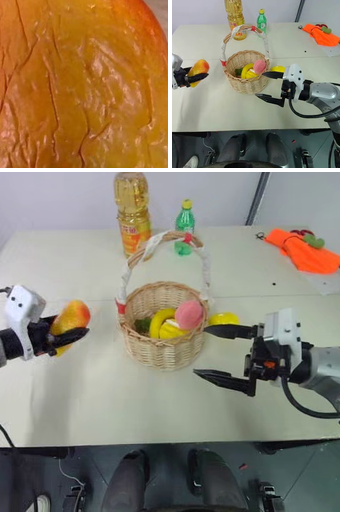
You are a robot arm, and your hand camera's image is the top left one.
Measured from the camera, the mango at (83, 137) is 62 mm away.
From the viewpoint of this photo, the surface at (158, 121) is 67 mm away.
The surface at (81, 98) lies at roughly 63 mm from the camera.
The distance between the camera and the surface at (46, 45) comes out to 66 mm.
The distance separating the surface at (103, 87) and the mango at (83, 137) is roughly 10 mm.
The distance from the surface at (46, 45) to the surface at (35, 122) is 15 mm.
